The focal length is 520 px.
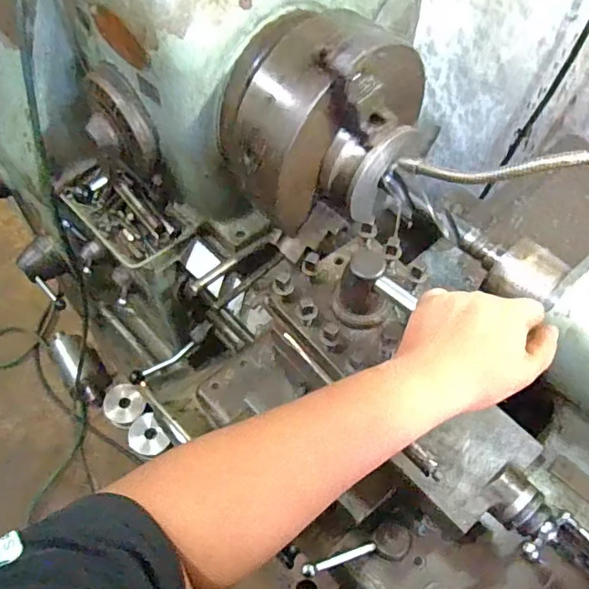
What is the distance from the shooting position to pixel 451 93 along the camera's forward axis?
4.448ft

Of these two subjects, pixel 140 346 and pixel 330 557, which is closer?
pixel 330 557

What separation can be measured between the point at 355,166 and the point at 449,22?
2.545ft

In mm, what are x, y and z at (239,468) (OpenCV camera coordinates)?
(-39, 124, 353)

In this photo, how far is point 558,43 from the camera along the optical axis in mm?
1102

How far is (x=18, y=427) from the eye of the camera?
144.9cm

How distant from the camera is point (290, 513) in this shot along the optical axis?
1.155 ft

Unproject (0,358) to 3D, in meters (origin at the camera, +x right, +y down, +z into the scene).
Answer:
(-0.899, 0.207, 1.567)

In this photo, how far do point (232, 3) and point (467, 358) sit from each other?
0.499 meters

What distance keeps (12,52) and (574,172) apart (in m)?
0.871

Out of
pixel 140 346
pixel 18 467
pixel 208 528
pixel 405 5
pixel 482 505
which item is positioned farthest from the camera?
pixel 18 467

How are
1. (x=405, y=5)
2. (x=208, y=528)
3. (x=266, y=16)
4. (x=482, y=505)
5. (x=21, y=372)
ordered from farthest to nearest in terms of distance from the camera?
1. (x=21, y=372)
2. (x=405, y=5)
3. (x=266, y=16)
4. (x=482, y=505)
5. (x=208, y=528)

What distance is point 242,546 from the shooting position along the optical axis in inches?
13.24

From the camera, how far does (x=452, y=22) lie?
4.128 feet

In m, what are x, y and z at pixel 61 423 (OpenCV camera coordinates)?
(-0.663, 0.376, 1.432)

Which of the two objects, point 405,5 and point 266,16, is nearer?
point 266,16

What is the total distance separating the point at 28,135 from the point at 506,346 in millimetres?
822

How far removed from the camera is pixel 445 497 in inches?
20.98

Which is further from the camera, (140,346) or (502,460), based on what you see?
(140,346)

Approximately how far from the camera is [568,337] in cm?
52.4

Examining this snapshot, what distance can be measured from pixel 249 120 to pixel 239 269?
0.261 meters

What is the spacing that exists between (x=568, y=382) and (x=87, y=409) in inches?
49.82

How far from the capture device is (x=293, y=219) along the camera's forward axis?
2.373 feet
